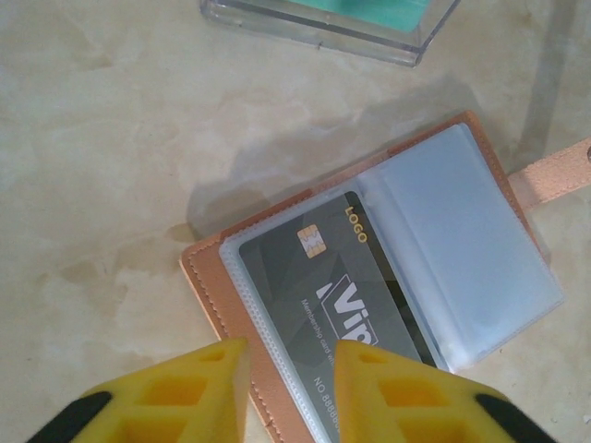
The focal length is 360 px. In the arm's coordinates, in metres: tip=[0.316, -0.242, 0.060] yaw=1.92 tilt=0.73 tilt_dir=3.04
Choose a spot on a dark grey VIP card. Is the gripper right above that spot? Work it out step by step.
Dark grey VIP card: at (323, 286)
Going straight down, the gripper lands at: (255, 340)
Offset right in the image ~ 0.026 m
Offset up in the image ~ 0.018 m
Image right, in the arm's axes = (cos(yaw), sin(yaw)) = (cos(1.92), sin(1.92)) = (-0.342, 0.940)
Image up, in the arm's axes = (-sin(yaw), cos(yaw)) = (-0.940, -0.342)
Move = offset right * image right + offset up * image up = 0.026 * (-0.342, 0.940) + 0.018 * (-0.940, -0.342) = (-0.026, 0.018) m
Target = tip + move = (0.316, -0.242) + (-0.026, 0.018) = (0.290, -0.224) m
Distance to move = sqrt((-0.026)**2 + 0.018**2) = 0.032 m
Lined up (within 0.02 m)? 0.032 >= 0.02, so no
